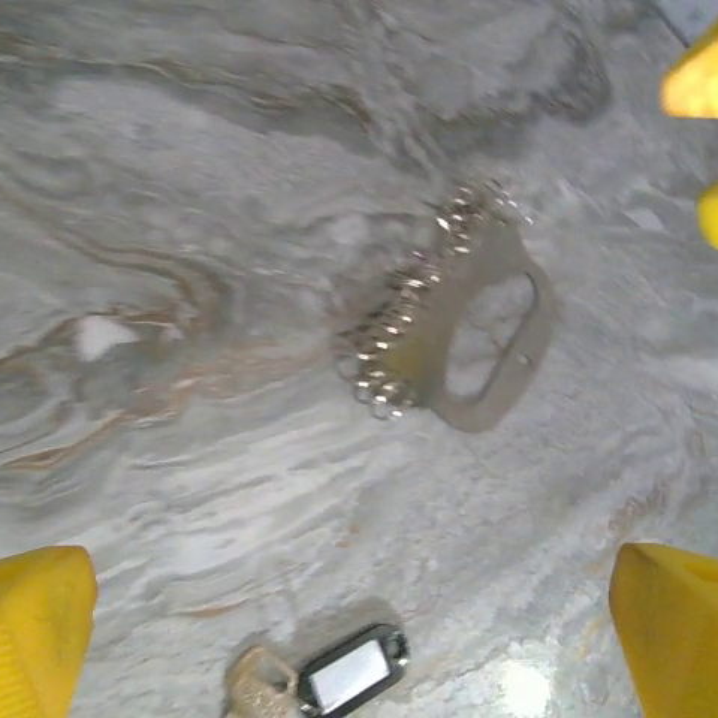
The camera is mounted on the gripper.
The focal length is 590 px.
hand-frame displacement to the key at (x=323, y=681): 9 mm to the left / 126 mm down / 72 mm forward
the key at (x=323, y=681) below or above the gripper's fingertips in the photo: below
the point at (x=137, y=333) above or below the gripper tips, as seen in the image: above
